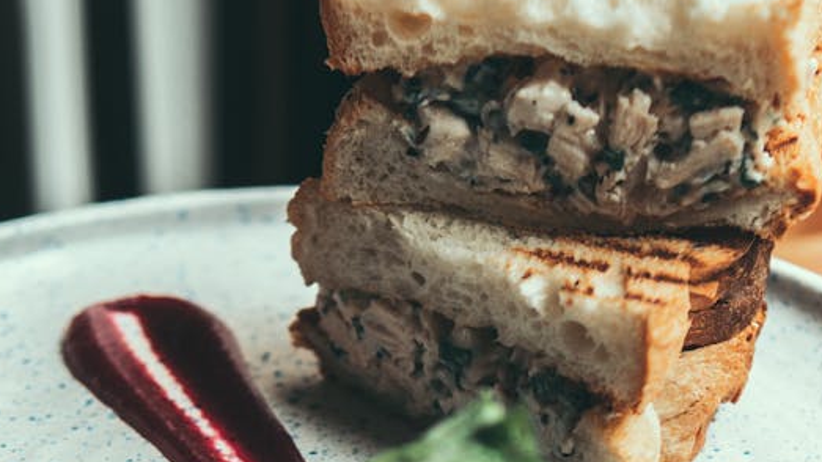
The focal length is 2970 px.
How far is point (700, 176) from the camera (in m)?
0.633
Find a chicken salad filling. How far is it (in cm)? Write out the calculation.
Location: (579, 132)
Opposite edges: (374, 90), (763, 153)
Span in pixels = √((763 - 374)² + (153 - 90)²) = 394 px
True span ≈ 8.5 cm
Depth = focal length × true span / span in pixels = 2970 × 8.5 / 394 = 64.1 cm
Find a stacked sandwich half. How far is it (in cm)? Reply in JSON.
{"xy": [566, 150], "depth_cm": 63.9}
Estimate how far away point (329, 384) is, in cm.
66.8
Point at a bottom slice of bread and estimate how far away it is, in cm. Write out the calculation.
Location: (550, 401)
Opposite edges: (293, 330), (703, 440)
Span in pixels = √((703 - 293)² + (440 - 330)²) = 424 px
True span ≈ 9.1 cm
Depth = focal length × true span / span in pixels = 2970 × 9.1 / 424 = 63.7 cm
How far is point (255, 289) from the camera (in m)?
0.703
